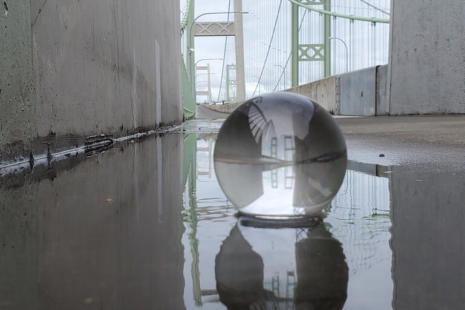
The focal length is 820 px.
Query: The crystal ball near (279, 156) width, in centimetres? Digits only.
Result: 8.0
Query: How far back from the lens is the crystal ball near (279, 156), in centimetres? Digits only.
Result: 49.2
